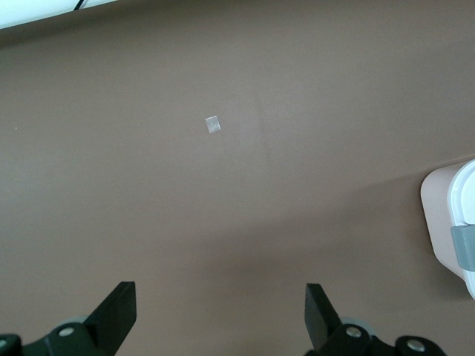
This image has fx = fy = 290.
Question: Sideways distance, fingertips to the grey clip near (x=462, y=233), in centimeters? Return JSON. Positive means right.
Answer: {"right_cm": 32.7}

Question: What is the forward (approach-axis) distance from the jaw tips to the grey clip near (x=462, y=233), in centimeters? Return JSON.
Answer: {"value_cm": 24.0}

